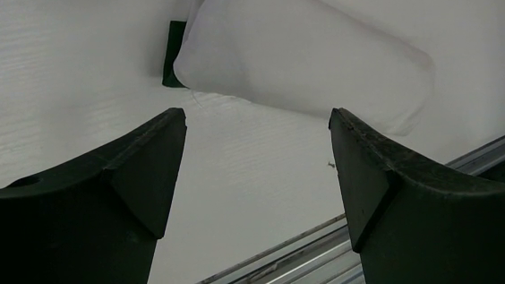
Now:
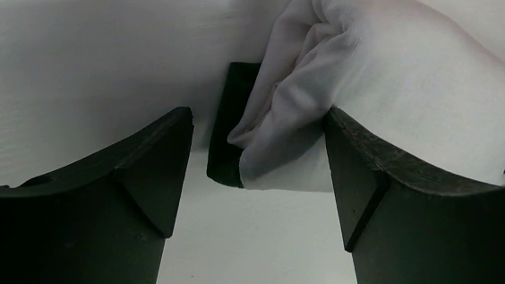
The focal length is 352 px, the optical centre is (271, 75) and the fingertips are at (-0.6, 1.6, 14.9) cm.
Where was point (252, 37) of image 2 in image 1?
[181, 6]
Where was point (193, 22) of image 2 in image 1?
[145, 0]
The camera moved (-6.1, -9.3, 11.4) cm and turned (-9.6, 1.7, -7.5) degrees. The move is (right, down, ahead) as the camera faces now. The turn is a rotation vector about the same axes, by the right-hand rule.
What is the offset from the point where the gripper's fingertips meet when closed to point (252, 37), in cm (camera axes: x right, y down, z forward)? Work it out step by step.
Match in image 1: (181, 6)
Lens distortion: small
Without the rotation = (181, 6) rotated by (9.6, -1.7, 7.5) degrees = (179, -71)
Parallax in y = -71 - 37 = -108 px
Pixels from centre = -71 - 75 = -146 px
Depth = (focal length × move down - pixels from centre × move ahead) / parallax = (352 × (-9.3) - (-146) × 11.4) / (-108) = (-3273.6 - (-1664.4)) / (-108) = -1609.2 / (-108) = 14.9 cm
Right of the camera = (x - centre x) × depth / focal length = (252 - 271) × 14.9 / 352 = -0.8 cm
Down from the camera = (y - centre y) × depth / focal length = (37 - 75) × 14.9 / 352 = -1.6 cm
Offset = (right, down, depth) - fingertips = (-0.8, -1.6, 14.9) - (-0.6, 1.6, 14.9) = (-0.2, -3.2, 0.0) cm
Between the fingers? no
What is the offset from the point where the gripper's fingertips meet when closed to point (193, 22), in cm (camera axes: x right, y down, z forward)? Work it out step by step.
Match in image 1: (145, 0)
Lens distortion: small
Without the rotation = (145, 0) rotated by (9.6, -1.7, 7.5) degrees = (141, -84)
Parallax in y = -84 - 22 = -106 px
Pixels from centre = -84 - 75 = -159 px
Depth = (focal length × move down - pixels from centre × move ahead) / parallax = (352 × (-9.3) - (-159) × 11.4) / (-106) = (-3273.6 - (-1812.6)) / (-106) = -1461 / (-106) = 13.8 cm
Right of the camera = (x - centre x) × depth / focal length = (193 - 271) × 13.8 / 352 = -3.1 cm
Down from the camera = (y - centre y) × depth / focal length = (22 - 75) × 13.8 / 352 = -2.1 cm
Offset = (right, down, depth) - fingertips = (-3.1, -2.1, 13.8) - (-0.6, 1.6, 14.9) = (-2.5, -3.7, -1.1) cm
Between the fingers? no
